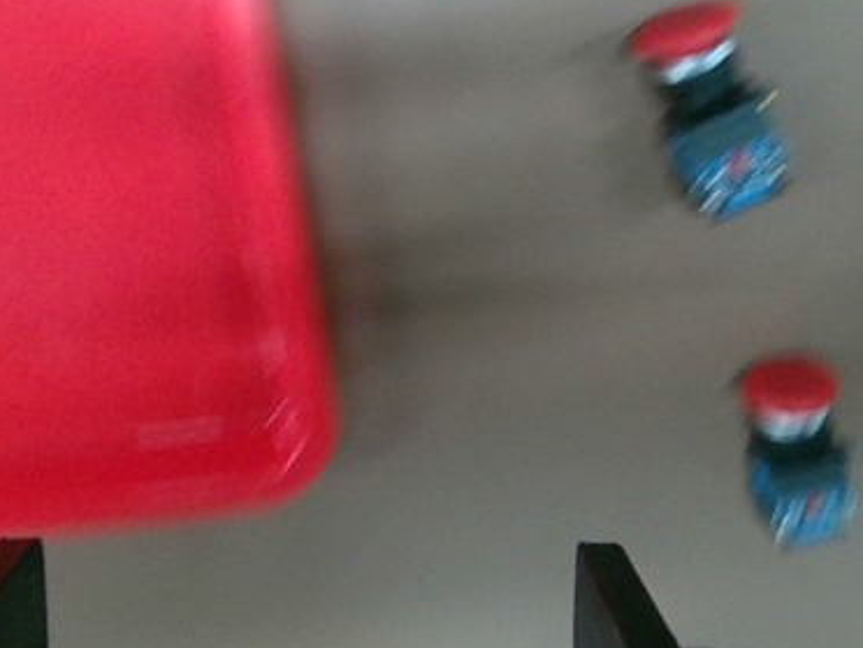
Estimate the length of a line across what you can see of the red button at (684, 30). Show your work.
Actual size ≈ 4.2 cm
Opposite edges: (629, 49), (742, 12)
Apparent size = sqrt((742 - 629)^2 + (49 - 12)^2) = 119 px
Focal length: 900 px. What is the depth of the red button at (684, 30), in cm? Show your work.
Distance from the camera = focal length * actual size / apparent size = 900 * 4.2 / 119 = 31.8 cm
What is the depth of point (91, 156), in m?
0.360
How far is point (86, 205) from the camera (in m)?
0.366
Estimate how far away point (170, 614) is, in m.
0.428
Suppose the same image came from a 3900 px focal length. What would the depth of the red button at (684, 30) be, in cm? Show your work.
Distance from the camera = focal length * actual size / apparent size = 3900 * 4.2 / 119 = 137.6 cm
